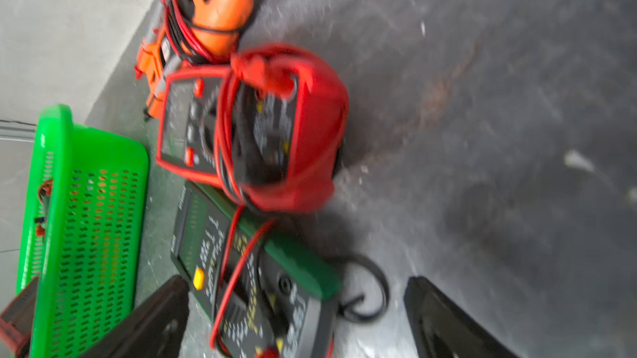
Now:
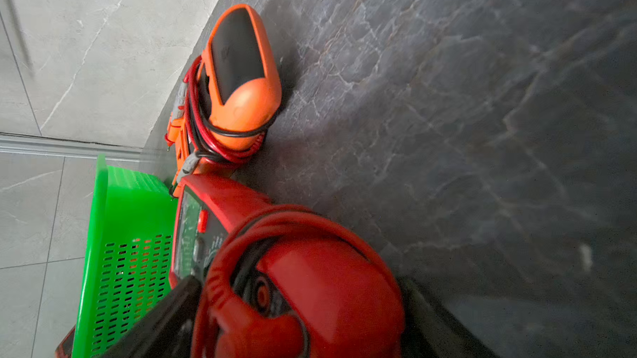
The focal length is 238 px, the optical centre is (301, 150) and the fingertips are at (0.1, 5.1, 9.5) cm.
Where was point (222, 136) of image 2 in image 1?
[205, 34]
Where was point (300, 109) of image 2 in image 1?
[267, 17]
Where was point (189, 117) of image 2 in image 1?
[170, 28]
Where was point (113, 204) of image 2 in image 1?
[78, 136]
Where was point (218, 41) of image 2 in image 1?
out of view
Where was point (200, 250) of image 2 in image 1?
[197, 111]
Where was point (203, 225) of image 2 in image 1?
[200, 89]
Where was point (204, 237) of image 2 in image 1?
[200, 101]
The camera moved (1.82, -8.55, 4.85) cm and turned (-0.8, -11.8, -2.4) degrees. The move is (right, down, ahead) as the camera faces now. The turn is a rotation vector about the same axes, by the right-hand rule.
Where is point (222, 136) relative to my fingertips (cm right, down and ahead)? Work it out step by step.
Same point in image 1: (205, 34)
Lens distortion: small, but non-square pixels can throw off triangulation
Depth by eye ~ 15.9 cm
Right of the camera = (x - centre x) * depth / focal length = (222 - 301) * 15.9 / 238 = -5.3 cm
Down from the camera = (y - centre y) * depth / focal length = (136 - 150) * 15.9 / 238 = -0.9 cm
Offset = (right, down, depth) - fingertips = (-5.3, -0.9, 15.9) - (0.1, 5.1, 9.5) = (-5.4, -6.0, 6.4) cm
Between the fingers? no
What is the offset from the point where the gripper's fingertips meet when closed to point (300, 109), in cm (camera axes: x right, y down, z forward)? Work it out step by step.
Same point in image 1: (267, 17)
Lens distortion: small, but non-square pixels can throw off triangulation
Depth by eye ~ 15.8 cm
Right of the camera = (x - centre x) * depth / focal length = (300 - 301) * 15.8 / 238 = -0.1 cm
Down from the camera = (y - centre y) * depth / focal length = (109 - 150) * 15.8 / 238 = -2.7 cm
Offset = (right, down, depth) - fingertips = (-0.1, -2.7, 15.8) - (0.1, 5.1, 9.5) = (-0.2, -7.8, 6.3) cm
Between the fingers? no
